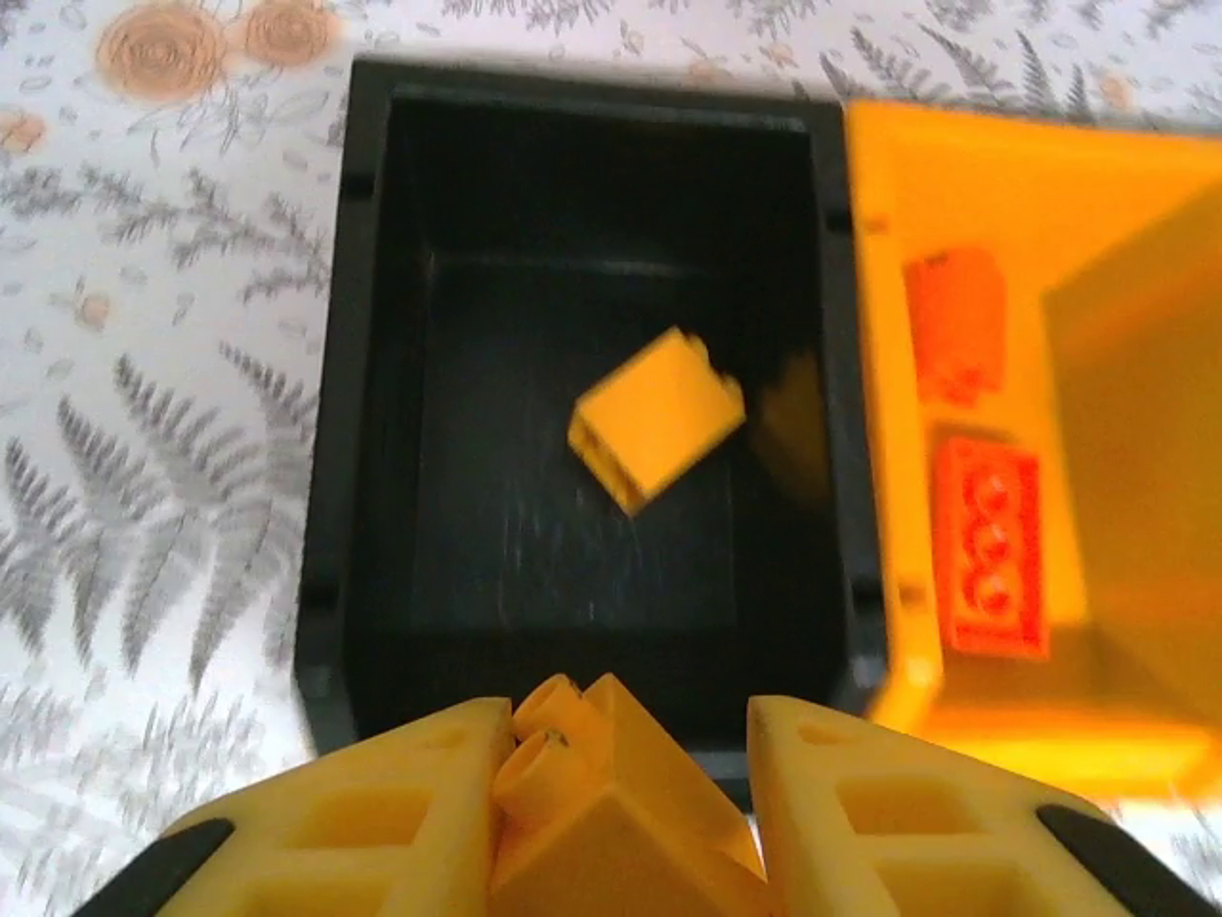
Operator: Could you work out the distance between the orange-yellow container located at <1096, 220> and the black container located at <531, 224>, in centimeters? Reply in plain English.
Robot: The orange-yellow container located at <1096, 220> and the black container located at <531, 224> are 16.9 centimeters apart.
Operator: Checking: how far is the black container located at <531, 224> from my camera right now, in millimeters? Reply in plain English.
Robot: The black container located at <531, 224> has a depth from the camera of 226 millimeters.
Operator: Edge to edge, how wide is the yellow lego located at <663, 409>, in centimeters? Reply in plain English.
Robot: For the yellow lego located at <663, 409>, the width is 3.3 centimeters.
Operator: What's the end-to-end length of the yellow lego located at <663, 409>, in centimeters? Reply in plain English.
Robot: The length of the yellow lego located at <663, 409> is about 4.6 centimeters.
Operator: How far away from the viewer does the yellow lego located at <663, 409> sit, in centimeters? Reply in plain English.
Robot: The camera is separated from the yellow lego located at <663, 409> by 20.7 centimeters.
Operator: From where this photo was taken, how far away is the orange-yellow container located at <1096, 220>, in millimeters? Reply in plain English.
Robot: Measured from the camera, the orange-yellow container located at <1096, 220> is 220 millimeters away.
